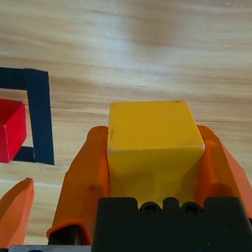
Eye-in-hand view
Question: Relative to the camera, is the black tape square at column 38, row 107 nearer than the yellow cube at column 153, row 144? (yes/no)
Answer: No

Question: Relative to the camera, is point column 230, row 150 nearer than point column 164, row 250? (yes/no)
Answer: No

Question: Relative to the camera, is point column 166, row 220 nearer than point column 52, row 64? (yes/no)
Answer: Yes

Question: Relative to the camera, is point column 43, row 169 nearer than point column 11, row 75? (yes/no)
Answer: No

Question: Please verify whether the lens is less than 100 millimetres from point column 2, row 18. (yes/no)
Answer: No

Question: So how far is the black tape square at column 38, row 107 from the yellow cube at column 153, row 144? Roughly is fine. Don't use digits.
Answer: One hundred seventy-three millimetres

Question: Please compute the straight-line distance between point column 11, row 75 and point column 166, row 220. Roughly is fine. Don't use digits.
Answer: Two hundred fourteen millimetres

